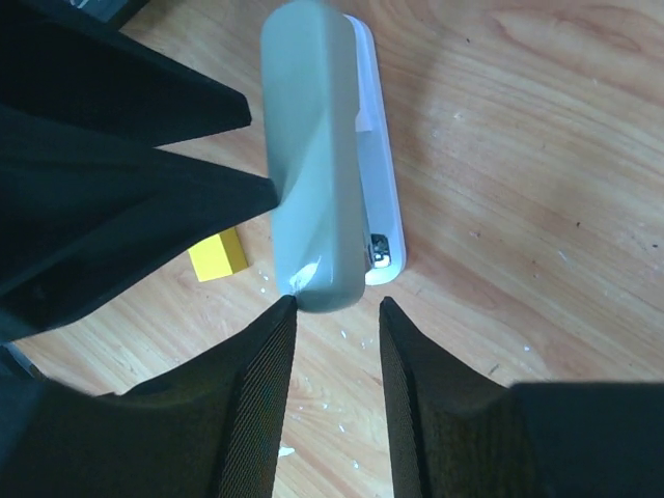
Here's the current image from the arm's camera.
Prompt: Robot, is the yellow block under 21 cm from your finger tips? Yes or no?
Response: Yes

